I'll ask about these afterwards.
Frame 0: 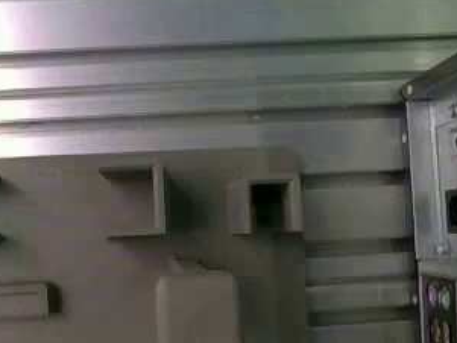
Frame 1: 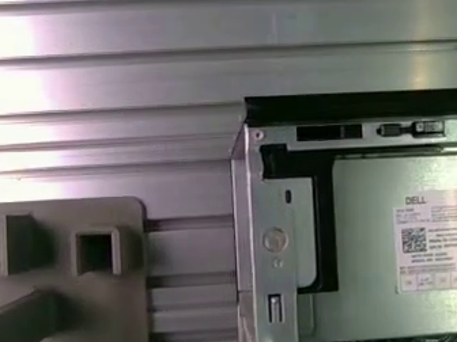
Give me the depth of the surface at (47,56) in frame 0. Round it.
It's roughly 37 cm from the lens.
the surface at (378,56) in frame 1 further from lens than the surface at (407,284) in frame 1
yep
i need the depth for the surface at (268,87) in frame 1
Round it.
About 38 cm.
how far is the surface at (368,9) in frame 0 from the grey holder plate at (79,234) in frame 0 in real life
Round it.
I get 23 cm.
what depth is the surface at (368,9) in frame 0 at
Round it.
Roughly 39 cm from the viewpoint.
